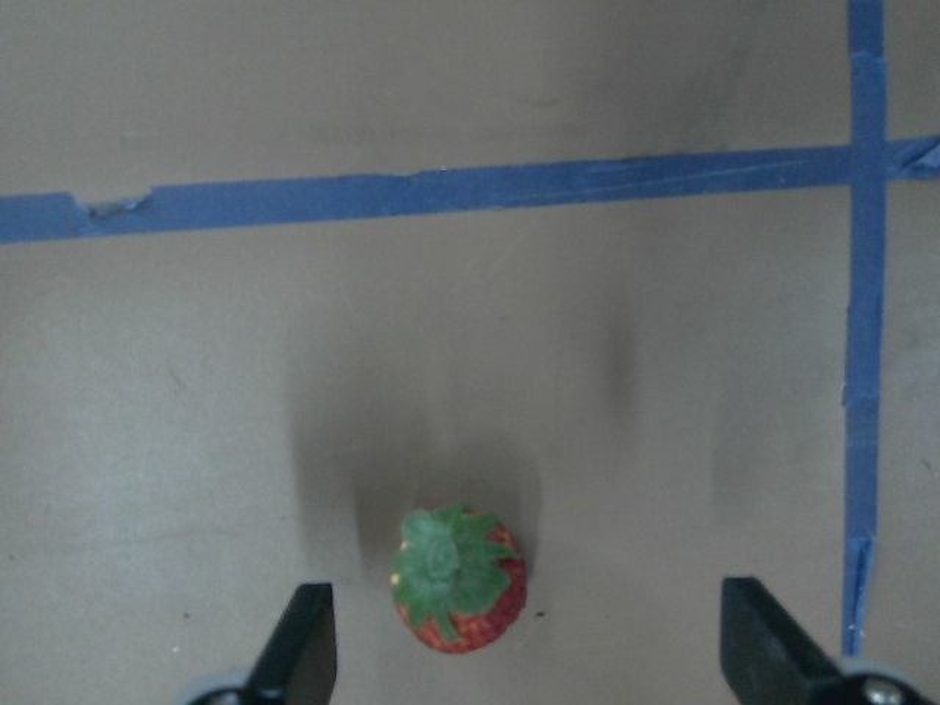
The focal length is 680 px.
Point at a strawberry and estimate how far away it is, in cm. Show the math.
Location: (458, 579)
Edge pixels: (447, 507), (469, 649)
Apparent size = sqrt((469 - 447)^2 + (649 - 507)^2) = 144 px
Actual size: about 3.0 cm
Depth = focal length * actual size / apparent size = 680 * 3.0 / 144 = 14.2 cm
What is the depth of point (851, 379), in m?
0.181
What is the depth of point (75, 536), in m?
0.157
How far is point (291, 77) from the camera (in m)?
0.150
